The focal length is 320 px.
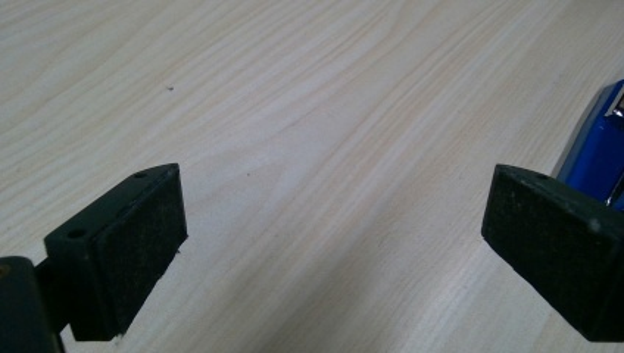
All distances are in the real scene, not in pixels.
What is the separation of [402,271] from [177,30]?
0.177m

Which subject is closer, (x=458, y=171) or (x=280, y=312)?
(x=280, y=312)

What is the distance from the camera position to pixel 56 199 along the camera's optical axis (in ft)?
0.449

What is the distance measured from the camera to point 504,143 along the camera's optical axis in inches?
6.76

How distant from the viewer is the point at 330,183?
0.502 feet

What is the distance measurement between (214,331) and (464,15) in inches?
9.32

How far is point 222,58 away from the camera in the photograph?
7.01 inches

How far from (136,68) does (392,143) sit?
0.141 meters

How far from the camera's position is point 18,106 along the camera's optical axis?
0.503 ft

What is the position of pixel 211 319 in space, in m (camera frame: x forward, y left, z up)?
(0.124, 0.039, -0.056)

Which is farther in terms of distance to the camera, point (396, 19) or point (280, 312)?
point (396, 19)

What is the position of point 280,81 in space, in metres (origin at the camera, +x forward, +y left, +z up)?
(0.175, 0.017, 0.052)

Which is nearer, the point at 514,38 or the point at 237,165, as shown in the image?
the point at 237,165

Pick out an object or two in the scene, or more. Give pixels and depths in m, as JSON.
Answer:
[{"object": "stapler", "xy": [599, 150], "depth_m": 0.163}]

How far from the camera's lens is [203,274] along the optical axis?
130 millimetres

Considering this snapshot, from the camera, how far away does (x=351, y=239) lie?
142mm

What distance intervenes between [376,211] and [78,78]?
0.540ft

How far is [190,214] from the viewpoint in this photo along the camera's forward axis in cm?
14.0
